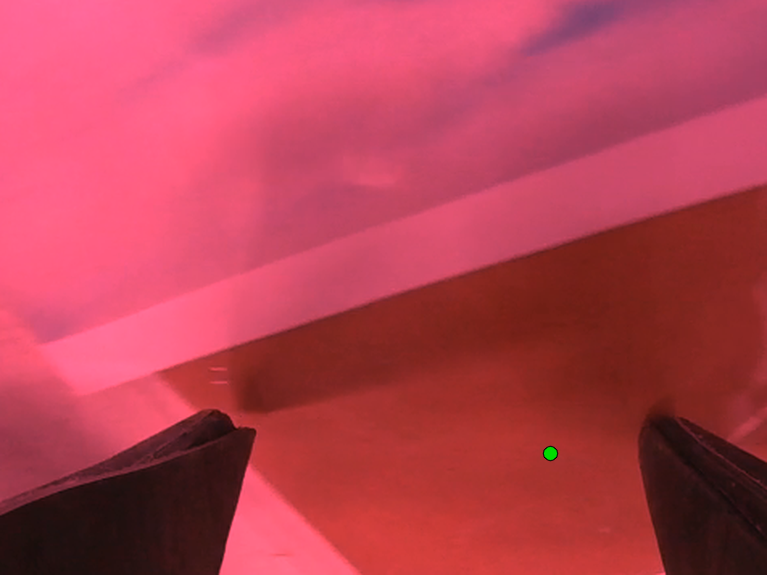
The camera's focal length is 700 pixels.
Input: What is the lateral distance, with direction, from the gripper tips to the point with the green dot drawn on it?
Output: 2.4cm right
